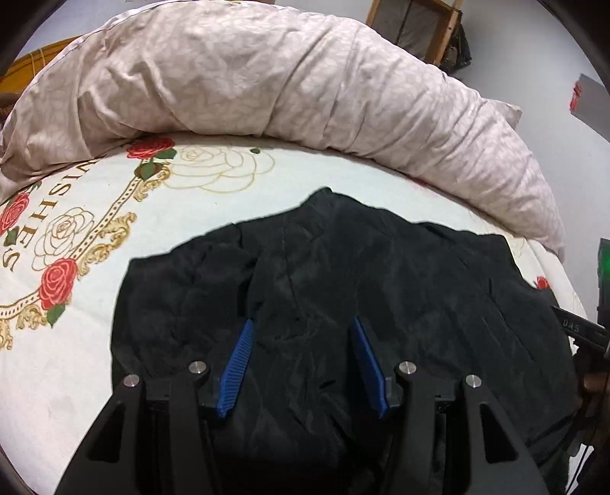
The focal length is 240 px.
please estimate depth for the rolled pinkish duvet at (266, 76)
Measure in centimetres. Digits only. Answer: 27.7
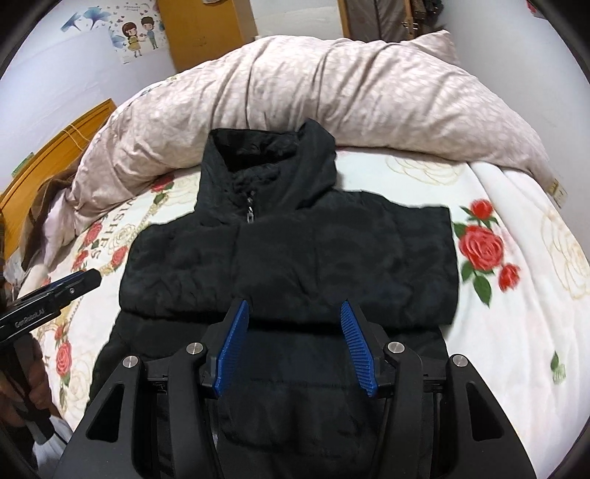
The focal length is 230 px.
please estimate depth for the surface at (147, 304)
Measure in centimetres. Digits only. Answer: 27.1
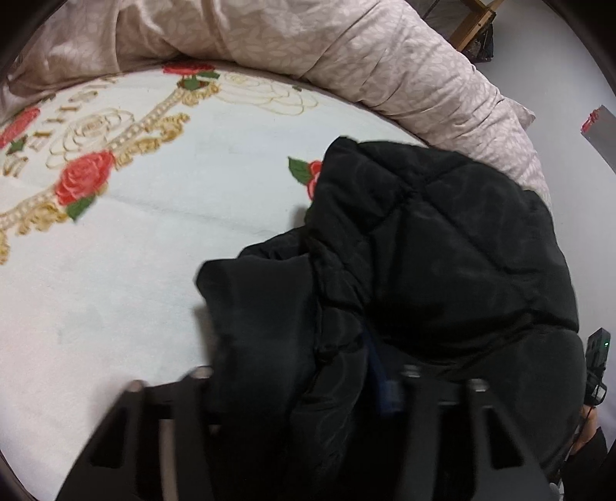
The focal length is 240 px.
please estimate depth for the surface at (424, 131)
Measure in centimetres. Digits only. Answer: 40.8
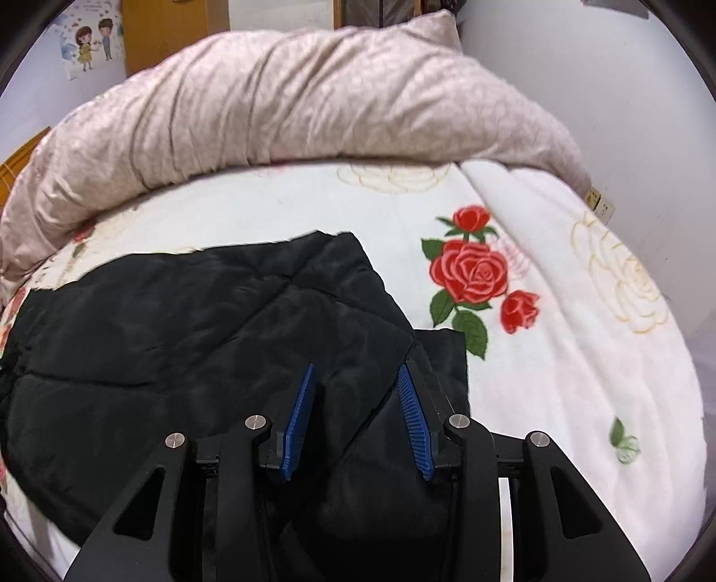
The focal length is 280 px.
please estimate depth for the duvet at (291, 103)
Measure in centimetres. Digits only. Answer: 38.3
